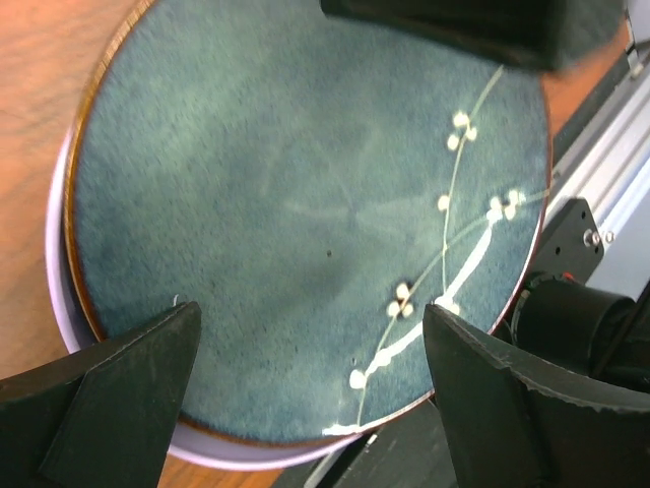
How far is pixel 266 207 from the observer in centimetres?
14.7

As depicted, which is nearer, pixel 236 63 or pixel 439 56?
pixel 236 63

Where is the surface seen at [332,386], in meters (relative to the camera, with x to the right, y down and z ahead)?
(0.000, 0.064, 0.182)

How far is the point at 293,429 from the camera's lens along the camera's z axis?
16.9cm

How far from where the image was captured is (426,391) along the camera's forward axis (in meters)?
0.21

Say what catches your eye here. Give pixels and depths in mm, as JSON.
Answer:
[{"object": "pale lavender plate", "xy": [244, 454], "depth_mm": 158}, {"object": "dark teal glazed round plate", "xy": [284, 224], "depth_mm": 153}]

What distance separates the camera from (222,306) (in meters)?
0.15

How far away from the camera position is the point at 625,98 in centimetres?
33.9

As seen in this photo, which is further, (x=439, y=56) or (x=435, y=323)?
(x=439, y=56)

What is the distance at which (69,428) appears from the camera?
0.07 metres

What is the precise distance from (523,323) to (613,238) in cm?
15.5

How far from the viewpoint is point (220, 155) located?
5.26 inches

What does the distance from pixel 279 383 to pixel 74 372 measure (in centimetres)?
9.4

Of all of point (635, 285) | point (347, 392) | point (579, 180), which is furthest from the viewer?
point (635, 285)

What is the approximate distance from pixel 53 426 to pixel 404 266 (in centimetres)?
15.0

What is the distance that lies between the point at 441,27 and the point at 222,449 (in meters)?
0.16

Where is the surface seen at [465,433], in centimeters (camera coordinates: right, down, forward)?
(3.6, 4.9, 10.4)

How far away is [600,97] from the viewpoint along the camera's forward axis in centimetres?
32.3
